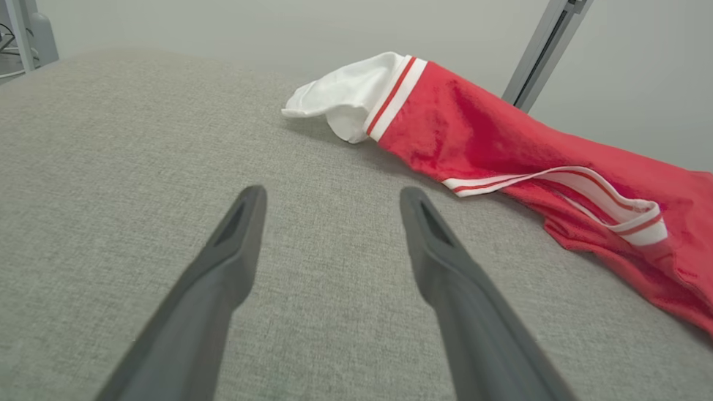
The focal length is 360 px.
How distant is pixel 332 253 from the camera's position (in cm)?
21.0

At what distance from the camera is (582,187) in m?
0.25

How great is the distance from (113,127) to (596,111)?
80.2 centimetres

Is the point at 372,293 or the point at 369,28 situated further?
the point at 369,28

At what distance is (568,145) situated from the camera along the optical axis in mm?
261

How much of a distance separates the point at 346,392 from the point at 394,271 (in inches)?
2.76

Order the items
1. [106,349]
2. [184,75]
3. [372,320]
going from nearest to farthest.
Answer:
[106,349] < [372,320] < [184,75]

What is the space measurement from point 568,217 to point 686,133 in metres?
0.70

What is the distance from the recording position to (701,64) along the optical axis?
0.62 metres

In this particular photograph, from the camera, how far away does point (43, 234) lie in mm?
182

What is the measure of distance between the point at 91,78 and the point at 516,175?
0.39 m

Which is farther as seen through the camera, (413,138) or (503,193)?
(503,193)

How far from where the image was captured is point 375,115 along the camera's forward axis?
260mm

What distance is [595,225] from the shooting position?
242 millimetres

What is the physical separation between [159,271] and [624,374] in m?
0.25

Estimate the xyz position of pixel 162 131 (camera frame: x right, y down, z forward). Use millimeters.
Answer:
(-149, -53, 267)

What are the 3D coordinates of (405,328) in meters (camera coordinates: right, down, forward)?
(0.024, 0.064, 0.186)

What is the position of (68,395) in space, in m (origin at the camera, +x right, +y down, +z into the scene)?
(-0.111, 0.076, 0.136)

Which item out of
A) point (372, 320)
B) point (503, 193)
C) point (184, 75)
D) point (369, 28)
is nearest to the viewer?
point (372, 320)

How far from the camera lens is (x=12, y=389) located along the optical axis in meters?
0.13

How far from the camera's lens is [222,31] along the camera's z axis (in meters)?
0.68

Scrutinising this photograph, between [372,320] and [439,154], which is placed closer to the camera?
[372,320]

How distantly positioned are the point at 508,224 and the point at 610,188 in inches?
2.68
